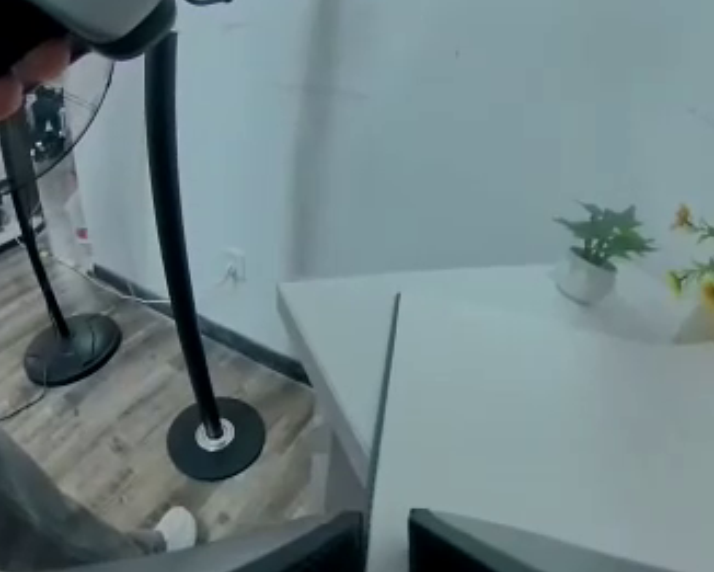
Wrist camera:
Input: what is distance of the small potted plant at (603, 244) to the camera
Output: About 27.0 cm.
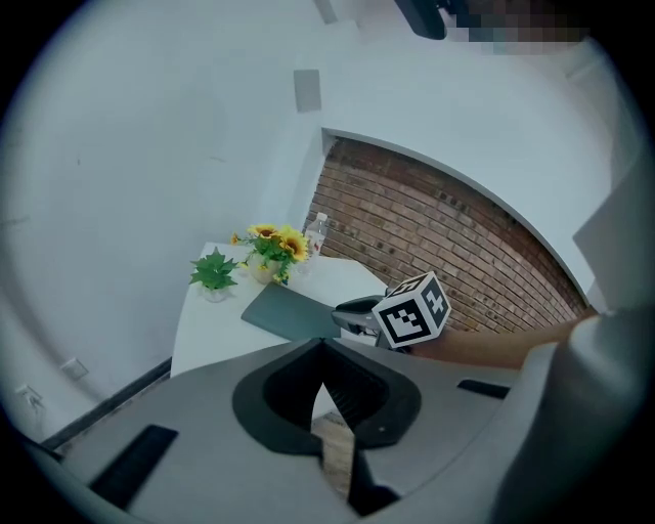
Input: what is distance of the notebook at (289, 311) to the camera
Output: About 35.9 cm.
